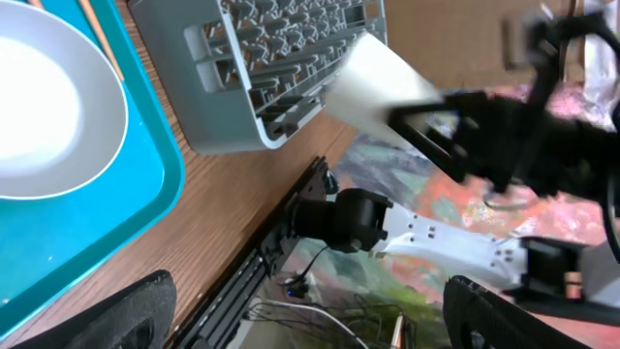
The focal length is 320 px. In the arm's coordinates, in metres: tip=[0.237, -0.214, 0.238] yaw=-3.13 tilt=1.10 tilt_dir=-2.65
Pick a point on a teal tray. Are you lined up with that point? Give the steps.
Teal tray: pixel (65, 232)
Where the gripper would land if it went straight down: (2, 214)
Gap right in the picture ~ 0.037 m
Gap up in the picture ~ -0.020 m
Picture right, in the arm's axes = (cos(yaw), sin(yaw)) = (cos(-3.13), sin(-3.13)) = (-1.000, -0.012)
Picture up, in the arm's axes = (-sin(yaw), cos(yaw)) = (0.012, -1.000)
Move = gap right * picture right + gap up * picture up = 0.037 * (-1.000, -0.012) + (-0.020) * (0.012, -1.000) = (-0.037, 0.020) m
Target = tip + move = (0.237, -0.214) + (-0.037, 0.020) = (0.200, -0.194) m
Distance to move = sqrt((-0.037)**2 + 0.020**2) = 0.042 m
Lined up (within 0.02 m)? 0.042 >= 0.02, so no
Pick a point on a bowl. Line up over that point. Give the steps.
Bowl: pixel (63, 101)
Where the gripper would land if it went straight down: (2, 214)
Gap right in the picture ~ 0.034 m
Gap up in the picture ~ 0.085 m
Picture right, in the arm's axes = (cos(yaw), sin(yaw)) = (cos(-3.13), sin(-3.13)) = (-1.000, -0.012)
Picture up, in the arm's axes = (-sin(yaw), cos(yaw)) = (0.012, -1.000)
Move = gap right * picture right + gap up * picture up = 0.034 * (-1.000, -0.012) + 0.085 * (0.012, -1.000) = (-0.033, -0.085) m
Target = tip + move = (0.237, -0.214) + (-0.033, -0.085) = (0.204, -0.299) m
Distance to move = sqrt((-0.033)**2 + (-0.085)**2) = 0.091 m
Lined up before the move (within 0.02 m)? 0.091 >= 0.02, so no
